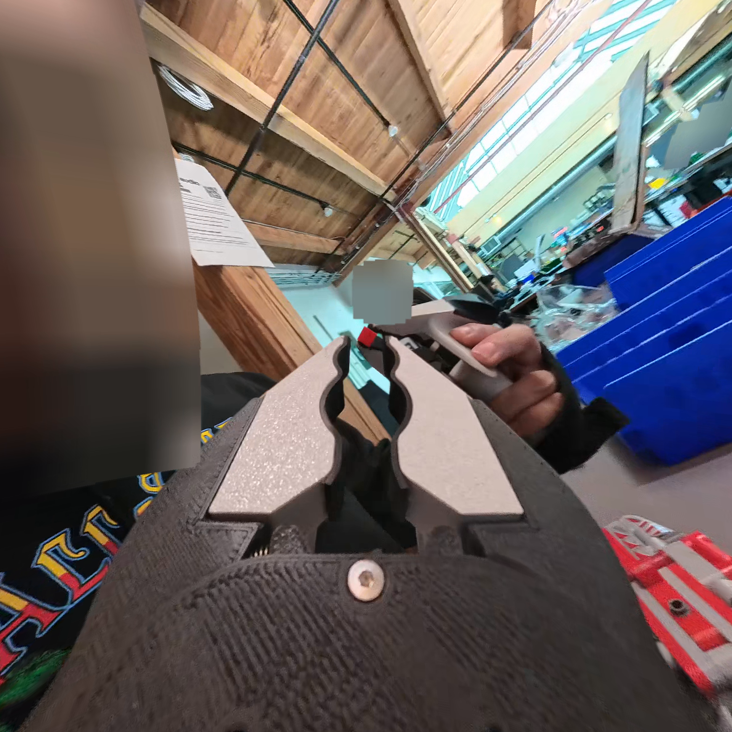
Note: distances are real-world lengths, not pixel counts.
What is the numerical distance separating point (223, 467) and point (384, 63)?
431.2cm

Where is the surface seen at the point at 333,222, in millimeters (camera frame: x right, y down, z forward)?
(-530, -2334, 4994)

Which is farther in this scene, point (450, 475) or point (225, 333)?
point (225, 333)

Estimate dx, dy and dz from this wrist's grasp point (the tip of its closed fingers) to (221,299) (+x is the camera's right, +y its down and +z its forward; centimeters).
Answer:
(-40.7, -17.3, 71.0)

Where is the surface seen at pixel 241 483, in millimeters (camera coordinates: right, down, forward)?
(-28, 26, 69)

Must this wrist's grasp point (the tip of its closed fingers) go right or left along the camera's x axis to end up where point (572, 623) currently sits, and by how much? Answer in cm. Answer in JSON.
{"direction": "right", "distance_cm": 3.0}

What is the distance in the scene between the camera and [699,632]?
10.0cm

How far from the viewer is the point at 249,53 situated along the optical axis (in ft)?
7.468

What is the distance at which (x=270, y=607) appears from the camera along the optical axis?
4.7cm

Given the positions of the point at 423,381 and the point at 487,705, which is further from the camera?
the point at 423,381

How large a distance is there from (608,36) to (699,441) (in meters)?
7.073

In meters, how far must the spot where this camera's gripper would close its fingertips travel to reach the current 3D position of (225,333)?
0.853

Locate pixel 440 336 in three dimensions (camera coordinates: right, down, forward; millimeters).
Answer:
(42, -17, 173)

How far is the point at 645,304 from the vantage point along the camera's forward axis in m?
0.438

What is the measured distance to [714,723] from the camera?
0.089 m

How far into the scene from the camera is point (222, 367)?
205.8 cm

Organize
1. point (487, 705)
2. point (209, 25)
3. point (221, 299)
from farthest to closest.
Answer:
1. point (209, 25)
2. point (221, 299)
3. point (487, 705)

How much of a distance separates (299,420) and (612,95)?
710.3 centimetres

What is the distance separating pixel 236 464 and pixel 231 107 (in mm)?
3391

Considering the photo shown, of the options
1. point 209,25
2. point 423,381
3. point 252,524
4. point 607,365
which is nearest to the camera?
point 252,524

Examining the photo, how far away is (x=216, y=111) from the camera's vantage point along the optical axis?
2458 millimetres

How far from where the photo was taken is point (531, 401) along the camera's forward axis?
0.187 m

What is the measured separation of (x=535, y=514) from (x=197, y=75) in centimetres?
285.5

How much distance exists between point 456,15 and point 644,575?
4867mm

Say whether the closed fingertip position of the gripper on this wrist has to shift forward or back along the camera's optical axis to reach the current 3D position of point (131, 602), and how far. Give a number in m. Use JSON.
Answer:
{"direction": "back", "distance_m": 0.102}

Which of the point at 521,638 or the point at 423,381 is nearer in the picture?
the point at 521,638

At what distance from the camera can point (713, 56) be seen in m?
4.027
